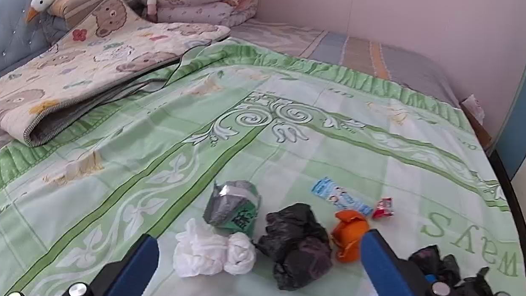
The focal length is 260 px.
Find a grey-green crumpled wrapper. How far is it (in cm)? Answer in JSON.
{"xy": [231, 203], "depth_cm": 27.8}
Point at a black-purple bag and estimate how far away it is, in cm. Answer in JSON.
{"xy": [297, 252], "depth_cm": 22.6}
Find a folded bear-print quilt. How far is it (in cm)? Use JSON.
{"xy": [89, 74], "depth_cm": 58.9}
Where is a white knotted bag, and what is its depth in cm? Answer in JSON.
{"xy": [212, 252], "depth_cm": 23.3}
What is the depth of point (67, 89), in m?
0.50
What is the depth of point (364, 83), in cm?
70.3
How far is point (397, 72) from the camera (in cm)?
88.2
